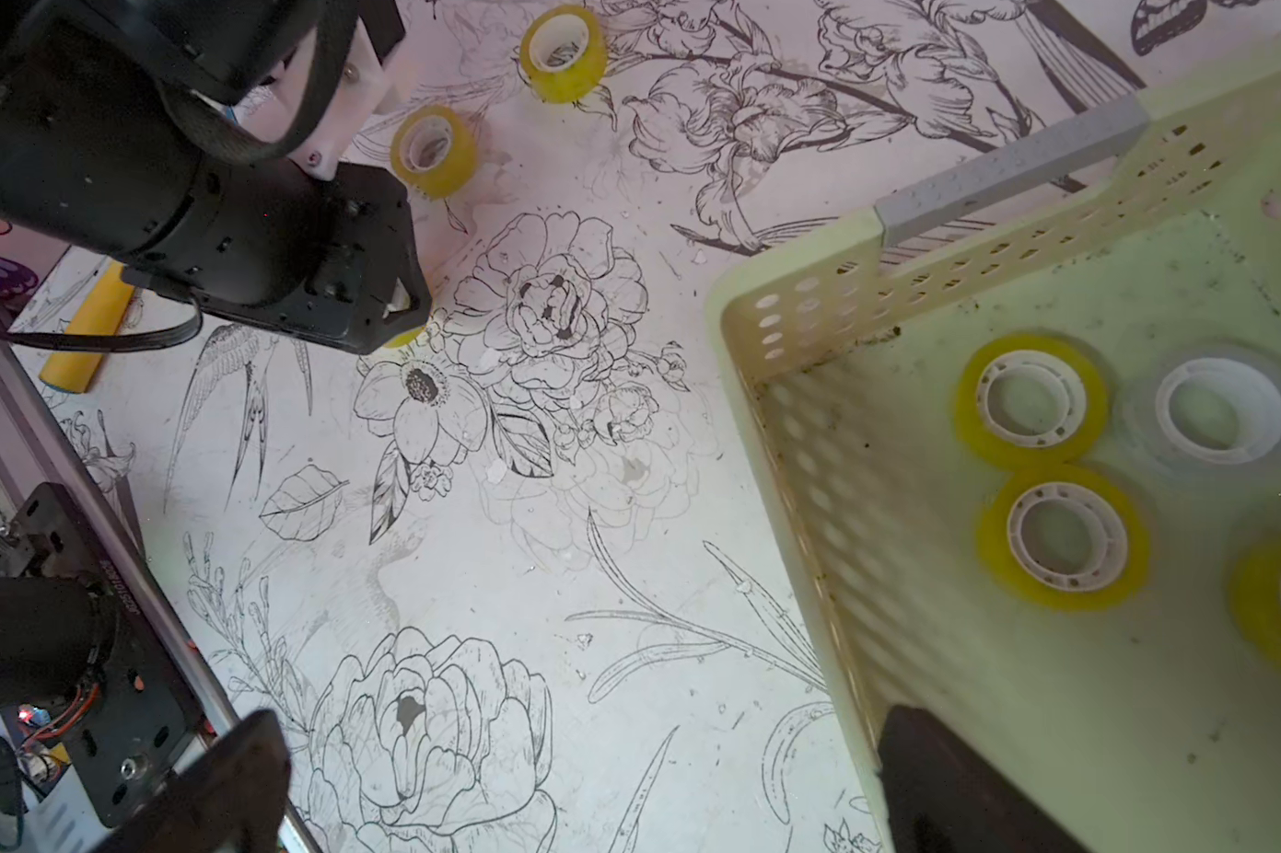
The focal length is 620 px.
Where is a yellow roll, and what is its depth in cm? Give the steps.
Position in the image: (562, 43)
Edges: (544, 14), (584, 94)
Span in pixels = √((584 - 544)² + (94 - 14)²) = 89 px
Physical span ≈ 5.2 cm
Distance from the camera = focal length × physical span / span in pixels = 620 × 5.2 / 89 = 36.2 cm
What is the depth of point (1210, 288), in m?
0.241
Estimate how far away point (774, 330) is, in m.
0.246
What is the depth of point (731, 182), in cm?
31.8
